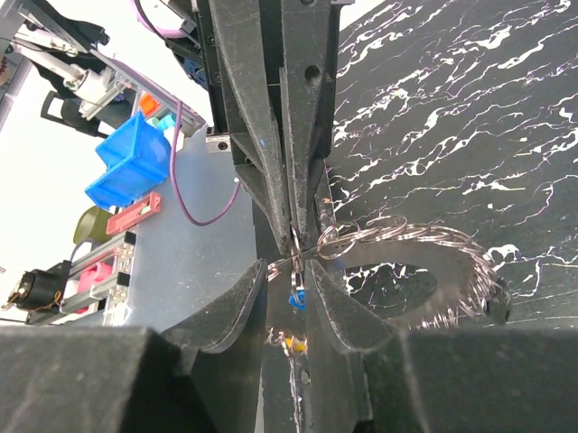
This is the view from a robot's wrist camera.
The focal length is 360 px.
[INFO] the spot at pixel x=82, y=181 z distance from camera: 251 cm
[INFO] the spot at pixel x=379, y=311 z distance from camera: 44 cm
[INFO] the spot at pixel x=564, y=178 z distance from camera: 37 cm
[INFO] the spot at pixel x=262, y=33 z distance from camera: 16 cm
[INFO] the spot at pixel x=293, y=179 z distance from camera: 16 cm
